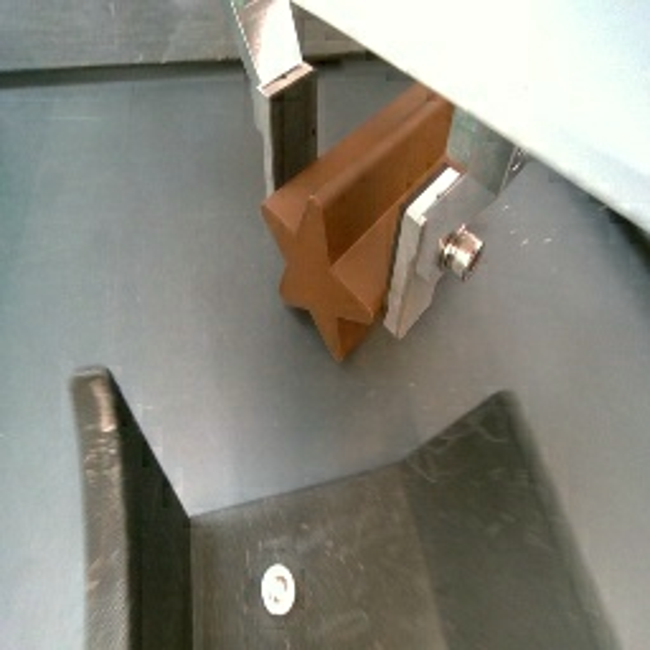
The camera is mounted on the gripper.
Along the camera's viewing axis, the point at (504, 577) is 4.2 inches out.
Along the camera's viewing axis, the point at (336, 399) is 6.0 inches out.
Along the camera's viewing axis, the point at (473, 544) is 4.5 inches out.
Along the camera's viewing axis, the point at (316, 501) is 5.1 inches out.
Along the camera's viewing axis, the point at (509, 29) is 2.6 inches out.
